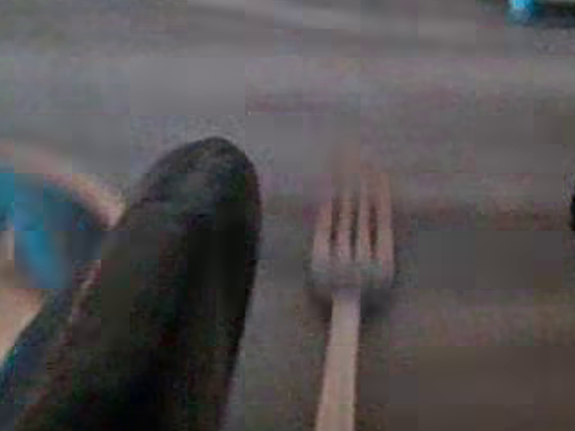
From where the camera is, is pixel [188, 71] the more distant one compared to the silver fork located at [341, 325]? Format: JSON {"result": true}
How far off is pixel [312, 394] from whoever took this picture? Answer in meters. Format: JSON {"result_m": 0.156}
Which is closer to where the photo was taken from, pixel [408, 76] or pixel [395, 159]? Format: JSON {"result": "pixel [395, 159]"}
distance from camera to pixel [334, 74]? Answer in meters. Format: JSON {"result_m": 0.298}
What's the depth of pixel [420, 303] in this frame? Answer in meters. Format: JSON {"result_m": 0.178}
